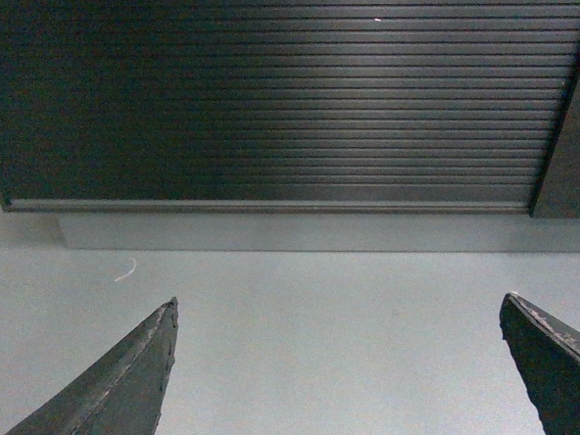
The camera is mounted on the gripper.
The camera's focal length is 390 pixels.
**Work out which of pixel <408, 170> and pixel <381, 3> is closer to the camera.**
pixel <381, 3>

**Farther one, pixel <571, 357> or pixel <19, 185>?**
pixel <19, 185>

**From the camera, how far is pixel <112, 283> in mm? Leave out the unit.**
1008

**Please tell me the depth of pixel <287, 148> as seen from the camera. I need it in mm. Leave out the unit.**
906

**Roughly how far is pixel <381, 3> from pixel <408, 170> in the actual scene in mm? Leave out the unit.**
354

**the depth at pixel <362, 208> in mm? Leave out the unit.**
965

